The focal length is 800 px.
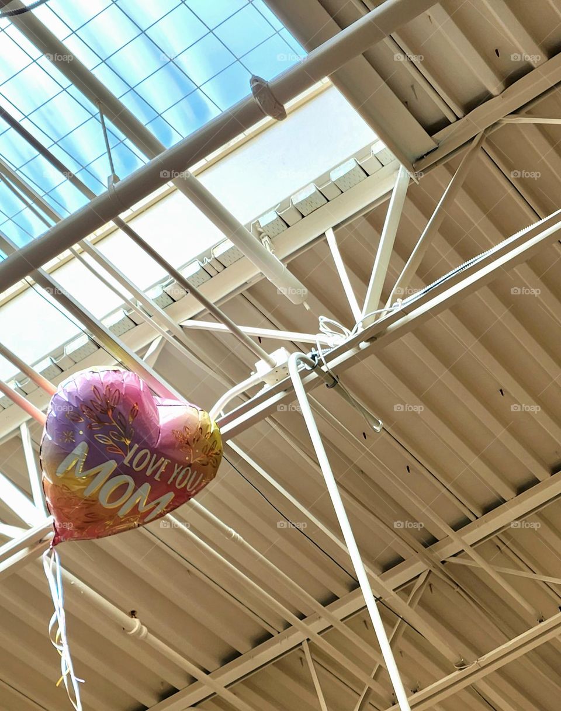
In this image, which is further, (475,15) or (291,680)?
(291,680)

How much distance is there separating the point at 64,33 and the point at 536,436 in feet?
15.7

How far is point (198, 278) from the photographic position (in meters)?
5.64

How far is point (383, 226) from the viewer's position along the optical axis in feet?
17.8

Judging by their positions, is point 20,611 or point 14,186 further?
point 20,611

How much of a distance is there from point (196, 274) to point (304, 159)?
1.11 m

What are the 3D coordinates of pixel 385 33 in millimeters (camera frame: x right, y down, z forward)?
(463, -1415, 3518)

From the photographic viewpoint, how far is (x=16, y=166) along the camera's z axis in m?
4.92

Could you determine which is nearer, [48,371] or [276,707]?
[48,371]

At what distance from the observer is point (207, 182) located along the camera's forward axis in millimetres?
5902

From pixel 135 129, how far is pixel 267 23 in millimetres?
1063

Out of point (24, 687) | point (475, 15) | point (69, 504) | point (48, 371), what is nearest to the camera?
point (69, 504)

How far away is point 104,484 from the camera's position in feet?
11.1

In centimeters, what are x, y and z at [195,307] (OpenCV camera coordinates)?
(-61, -35, 571)

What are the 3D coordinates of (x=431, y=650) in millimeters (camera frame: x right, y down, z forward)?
(1471, 2874, 7809)

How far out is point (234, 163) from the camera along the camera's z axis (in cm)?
585

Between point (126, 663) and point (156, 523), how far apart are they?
1.77m

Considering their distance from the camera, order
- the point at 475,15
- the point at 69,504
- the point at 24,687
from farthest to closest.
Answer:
the point at 24,687 → the point at 475,15 → the point at 69,504

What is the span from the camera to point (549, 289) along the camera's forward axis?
610 cm

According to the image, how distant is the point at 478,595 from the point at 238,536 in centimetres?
268

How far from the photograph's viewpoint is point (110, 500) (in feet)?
11.4

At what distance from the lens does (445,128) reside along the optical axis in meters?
5.09

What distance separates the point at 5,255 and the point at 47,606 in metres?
3.34
